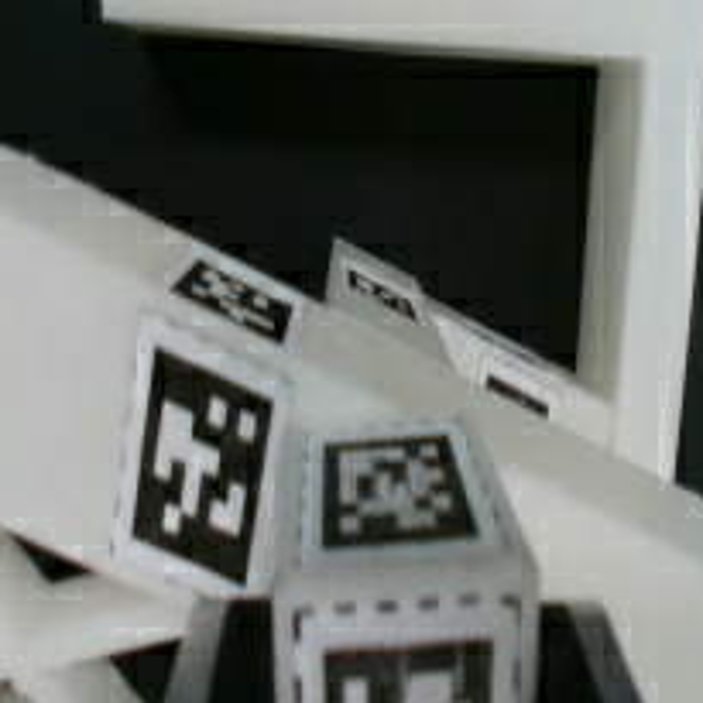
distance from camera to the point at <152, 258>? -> Roughly 9.6 centimeters.
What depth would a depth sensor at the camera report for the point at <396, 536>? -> 6.3 centimeters.
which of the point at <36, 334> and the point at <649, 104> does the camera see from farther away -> The point at <649, 104> is deeper.
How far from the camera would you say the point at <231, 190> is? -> It's roughly 18.1 centimeters from the lens.
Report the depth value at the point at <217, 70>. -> 17.7 centimeters from the camera.
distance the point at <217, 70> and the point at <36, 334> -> About 10.1 centimeters apart.
